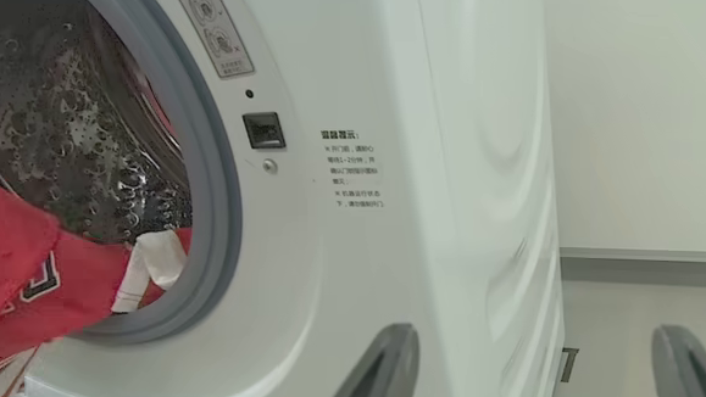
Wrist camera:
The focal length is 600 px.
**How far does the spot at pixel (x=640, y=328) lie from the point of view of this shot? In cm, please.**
~81.2 centimeters

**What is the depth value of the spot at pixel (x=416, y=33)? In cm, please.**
~33.3 centimeters

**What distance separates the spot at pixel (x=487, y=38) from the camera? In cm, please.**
~44.5 centimeters

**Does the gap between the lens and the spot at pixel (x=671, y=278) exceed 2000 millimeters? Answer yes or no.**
No

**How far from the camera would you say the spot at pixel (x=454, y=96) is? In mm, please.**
~382 millimeters

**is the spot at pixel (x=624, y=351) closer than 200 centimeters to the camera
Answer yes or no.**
Yes

